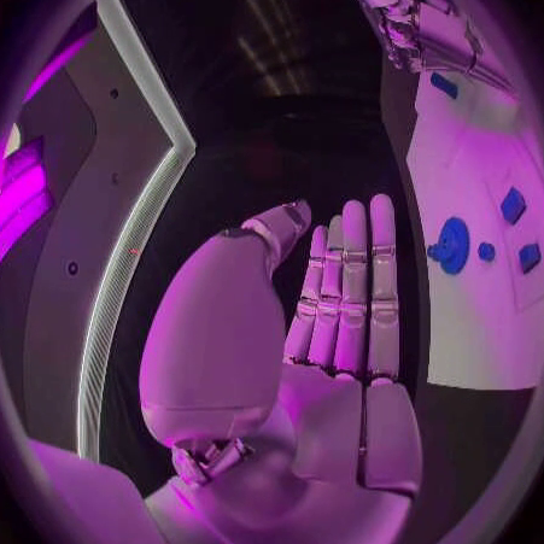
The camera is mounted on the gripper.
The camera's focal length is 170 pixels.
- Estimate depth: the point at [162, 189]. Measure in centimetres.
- 139 cm
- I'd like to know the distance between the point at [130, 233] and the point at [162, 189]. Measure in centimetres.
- 48 cm
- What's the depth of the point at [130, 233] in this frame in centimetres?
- 123 cm
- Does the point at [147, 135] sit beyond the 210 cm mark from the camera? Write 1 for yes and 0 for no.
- 0
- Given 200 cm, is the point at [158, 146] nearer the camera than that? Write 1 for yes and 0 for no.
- 1
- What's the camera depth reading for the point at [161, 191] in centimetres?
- 138 cm
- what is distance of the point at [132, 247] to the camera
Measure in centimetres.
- 126 cm
